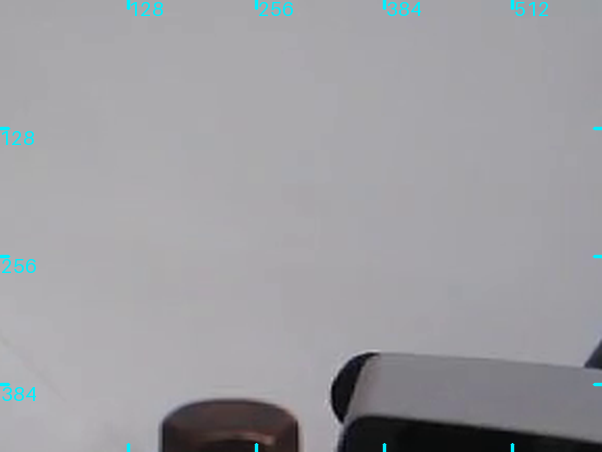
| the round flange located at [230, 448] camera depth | 10.2 cm |
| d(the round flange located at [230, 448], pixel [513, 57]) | 50.4 cm |
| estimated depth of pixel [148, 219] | 62.7 cm |
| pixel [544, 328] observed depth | 61.0 cm |
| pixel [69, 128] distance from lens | 62.2 cm |
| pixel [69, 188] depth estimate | 63.1 cm |
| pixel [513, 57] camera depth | 57.8 cm |
